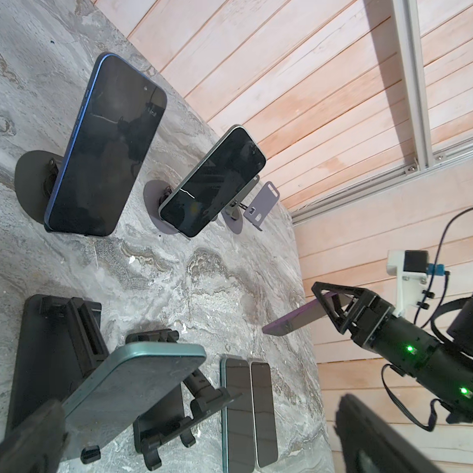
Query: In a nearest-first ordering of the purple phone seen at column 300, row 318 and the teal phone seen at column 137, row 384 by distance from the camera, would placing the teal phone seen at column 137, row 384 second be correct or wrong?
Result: wrong
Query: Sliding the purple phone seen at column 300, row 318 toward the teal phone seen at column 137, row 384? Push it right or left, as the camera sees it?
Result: left
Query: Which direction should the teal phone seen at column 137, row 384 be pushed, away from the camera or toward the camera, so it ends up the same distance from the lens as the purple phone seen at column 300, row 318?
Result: away from the camera
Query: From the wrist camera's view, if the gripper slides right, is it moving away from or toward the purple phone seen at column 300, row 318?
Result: toward
